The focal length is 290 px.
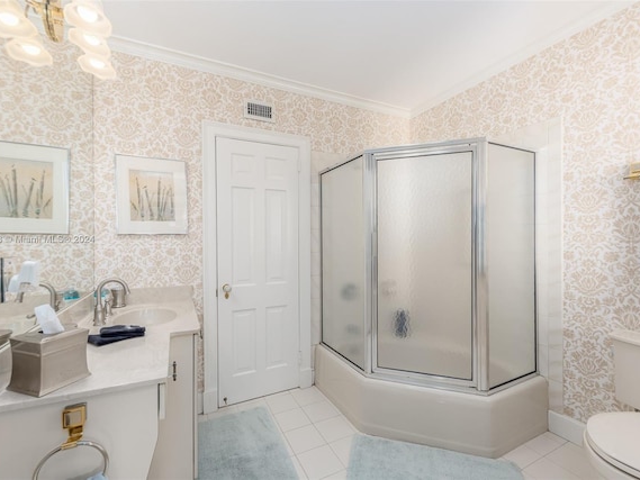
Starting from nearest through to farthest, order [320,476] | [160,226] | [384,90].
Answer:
[320,476] < [160,226] < [384,90]

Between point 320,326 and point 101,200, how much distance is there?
190cm

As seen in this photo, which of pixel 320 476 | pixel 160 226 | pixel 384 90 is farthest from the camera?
pixel 384 90

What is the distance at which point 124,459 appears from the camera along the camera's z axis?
2.98 ft

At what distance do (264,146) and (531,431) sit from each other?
269 cm

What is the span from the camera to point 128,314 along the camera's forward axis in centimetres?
172

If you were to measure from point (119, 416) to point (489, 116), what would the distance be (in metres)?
2.87

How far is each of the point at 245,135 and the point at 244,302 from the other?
1322mm

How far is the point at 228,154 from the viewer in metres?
2.20

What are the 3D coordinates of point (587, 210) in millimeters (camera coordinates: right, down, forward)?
(1600, -175, 1790)

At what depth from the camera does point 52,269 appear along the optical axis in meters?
1.30

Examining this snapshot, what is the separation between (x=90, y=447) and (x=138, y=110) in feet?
6.36

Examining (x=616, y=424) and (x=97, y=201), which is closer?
(x=616, y=424)

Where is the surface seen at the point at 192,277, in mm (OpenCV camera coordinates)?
(-938, 273, 2098)

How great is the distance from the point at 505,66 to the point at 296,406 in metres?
3.00

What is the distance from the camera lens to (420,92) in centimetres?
265

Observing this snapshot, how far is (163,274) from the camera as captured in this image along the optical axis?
2.01m

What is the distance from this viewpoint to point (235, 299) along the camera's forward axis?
7.35 feet

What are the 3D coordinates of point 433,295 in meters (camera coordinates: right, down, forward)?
(0.74, 0.36, 1.92)

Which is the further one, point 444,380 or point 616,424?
point 444,380

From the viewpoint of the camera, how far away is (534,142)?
6.66 ft

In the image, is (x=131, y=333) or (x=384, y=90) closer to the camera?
(x=131, y=333)

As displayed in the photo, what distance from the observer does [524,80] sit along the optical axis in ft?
6.82
